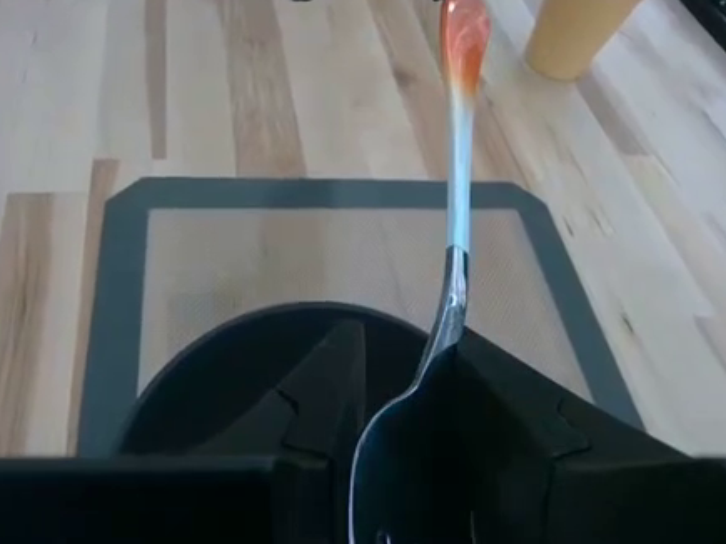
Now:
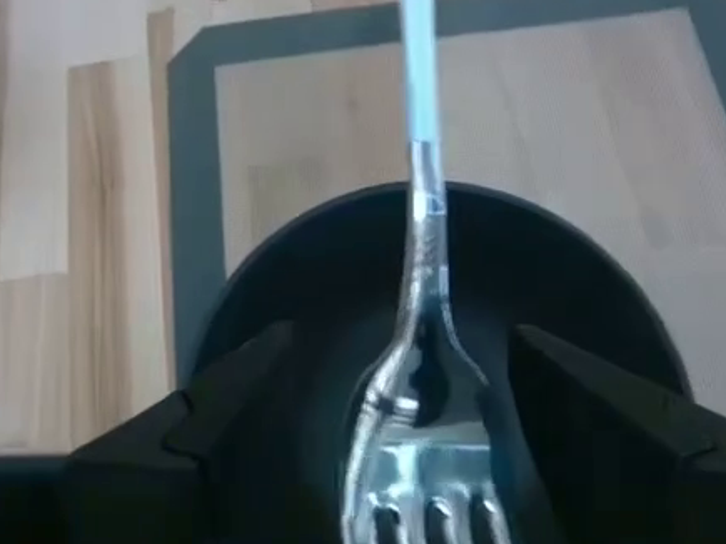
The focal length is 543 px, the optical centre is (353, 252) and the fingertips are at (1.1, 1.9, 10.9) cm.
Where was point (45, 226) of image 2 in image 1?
out of view
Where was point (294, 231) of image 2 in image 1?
[227, 330]
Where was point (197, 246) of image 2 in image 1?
[113, 357]
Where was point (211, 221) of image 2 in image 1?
[129, 335]
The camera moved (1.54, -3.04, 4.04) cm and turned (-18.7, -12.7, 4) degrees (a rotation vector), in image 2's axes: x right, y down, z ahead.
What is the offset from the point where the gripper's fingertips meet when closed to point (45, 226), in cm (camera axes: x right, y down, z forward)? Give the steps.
In image 1: out of view, so can't triangulate
Depth by eye ≈ 25.5 cm
Right of the camera ≈ -14.6 cm
Down from the camera ≈ -1.3 cm
Offset = (right, down, depth) − fingertips = (-14.6, -1.3, 25.5) − (1.1, 1.9, 10.9) = (-15.7, -3.2, 14.6) cm
If I closed now, would that point be between the fingertips? no
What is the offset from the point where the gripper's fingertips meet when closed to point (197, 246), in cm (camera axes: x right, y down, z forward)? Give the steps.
In image 1: (113, 357)
Lens distortion: small
Corrected for the turn = (113, 357) rotated by (18.7, 12.7, -4) degrees = (250, 188)
Shift in y = 188 − 246 = -58 px
Pixels from centre = 188 − 252 = -64 px
Depth = (focal length × move down − pixels from centre × move ahead) ÷ shift = (543 × (-3.04) − (-64) × 4.04) ÷ (-58) = (-1650.72 − (-258.56)) ÷ (-58) = -1392.16 ÷ (-58) = 24.0 cm
Right of the camera = (x − centre x) × depth ÷ focal length = (197 − 353) × 24.0 ÷ 543 = -6.9 cm
Down from the camera = (y − centre y) × depth ÷ focal length = (246 − 252) × 24.0 ÷ 543 = -0.3 cm
Offset = (right, down, depth) − fingertips = (-6.9, -0.3, 24.0) − (1.1, 1.9, 10.9) = (-8.0, -2.2, 13.1) cm
If I closed now, would that point be between the fingertips? no
